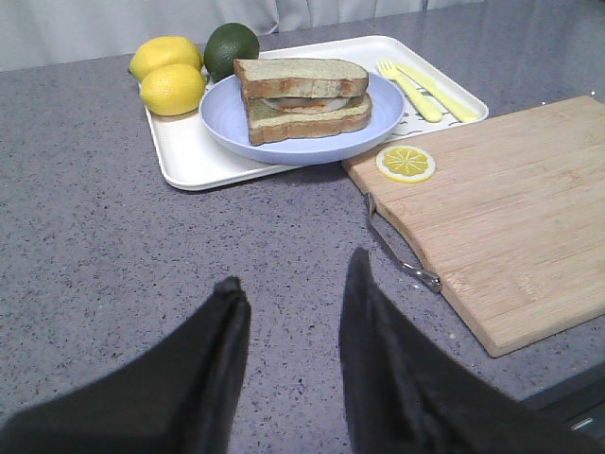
At full length, the sandwich measures close to 14 centimeters.
Comparing how far the bread seen at 267,78 and the blue plate are from the camera, the farther is the blue plate.
From the lens, the white tray is about 48 centimeters away.
The camera is separated from the sandwich by 48 centimeters.
The sandwich seen at 297,98 lies at a distance from the blue plate seen at 221,106 of about 10 centimeters.
